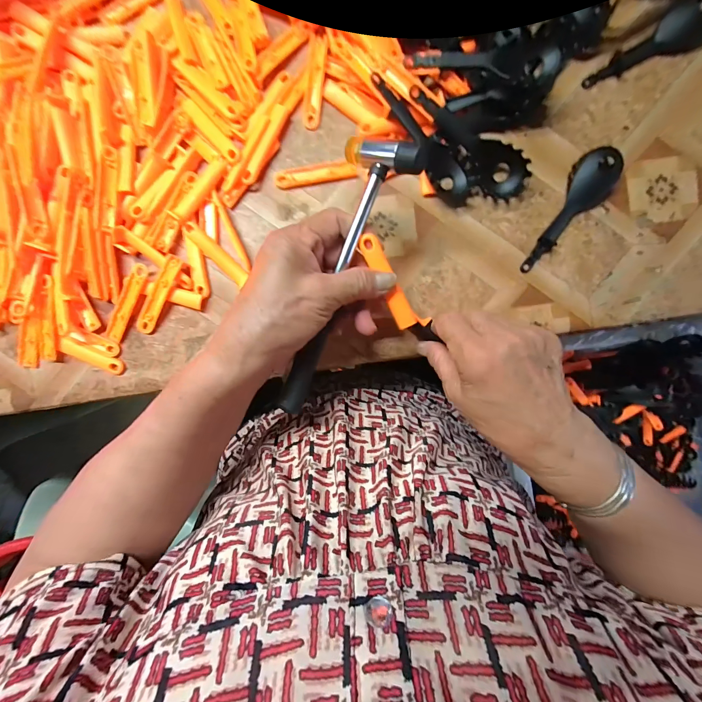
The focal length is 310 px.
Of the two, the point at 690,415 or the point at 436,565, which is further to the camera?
the point at 690,415

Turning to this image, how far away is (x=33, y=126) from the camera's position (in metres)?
0.262

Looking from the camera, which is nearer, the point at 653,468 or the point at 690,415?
the point at 653,468

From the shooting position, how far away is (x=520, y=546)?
190 millimetres

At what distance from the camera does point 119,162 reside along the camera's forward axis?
0.926 feet

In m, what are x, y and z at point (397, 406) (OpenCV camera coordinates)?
(0.049, 0.058, 0.329)

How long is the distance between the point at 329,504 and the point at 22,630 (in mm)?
180

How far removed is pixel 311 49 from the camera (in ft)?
0.919

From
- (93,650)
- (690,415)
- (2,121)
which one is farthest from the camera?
(690,415)

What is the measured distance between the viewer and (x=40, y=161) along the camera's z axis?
264 mm

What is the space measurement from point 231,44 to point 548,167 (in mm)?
308

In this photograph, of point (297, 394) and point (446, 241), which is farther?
point (446, 241)

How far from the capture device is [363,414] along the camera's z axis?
12.17 inches

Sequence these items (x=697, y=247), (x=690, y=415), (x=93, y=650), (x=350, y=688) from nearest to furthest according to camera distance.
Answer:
(x=350, y=688), (x=93, y=650), (x=697, y=247), (x=690, y=415)

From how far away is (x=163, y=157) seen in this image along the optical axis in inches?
11.14

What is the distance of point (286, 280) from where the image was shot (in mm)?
199

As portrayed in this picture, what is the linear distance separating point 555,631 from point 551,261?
0.277 metres

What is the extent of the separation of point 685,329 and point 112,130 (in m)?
0.807

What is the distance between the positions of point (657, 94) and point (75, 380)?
23.82 inches

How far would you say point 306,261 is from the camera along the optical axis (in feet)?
0.678

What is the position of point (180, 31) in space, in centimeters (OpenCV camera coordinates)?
(-15.1, -28.3, 27.9)

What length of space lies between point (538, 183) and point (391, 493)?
0.301m

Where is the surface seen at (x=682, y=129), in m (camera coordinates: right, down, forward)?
(0.303, -0.203, 0.288)
